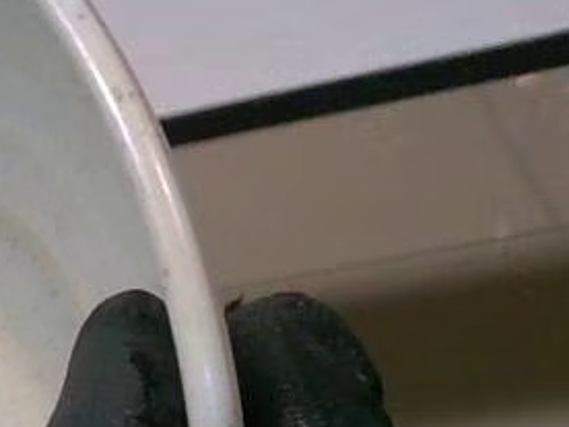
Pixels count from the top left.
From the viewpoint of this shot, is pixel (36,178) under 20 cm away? Yep
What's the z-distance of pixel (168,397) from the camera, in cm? 6.7 cm
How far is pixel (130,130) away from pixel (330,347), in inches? 1.1 in
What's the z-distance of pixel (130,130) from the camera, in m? 0.069 m
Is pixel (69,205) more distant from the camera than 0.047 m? Yep
